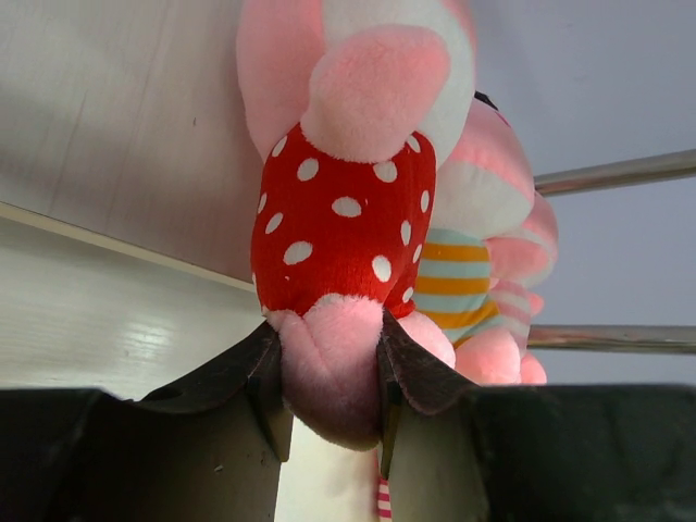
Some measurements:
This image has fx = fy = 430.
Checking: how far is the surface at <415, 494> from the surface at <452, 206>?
about 191 millimetres
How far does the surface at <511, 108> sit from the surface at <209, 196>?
about 522 millimetres
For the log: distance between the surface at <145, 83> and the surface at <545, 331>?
about 376 millimetres
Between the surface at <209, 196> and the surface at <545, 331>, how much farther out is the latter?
about 221 millimetres
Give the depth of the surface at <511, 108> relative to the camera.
about 577 millimetres
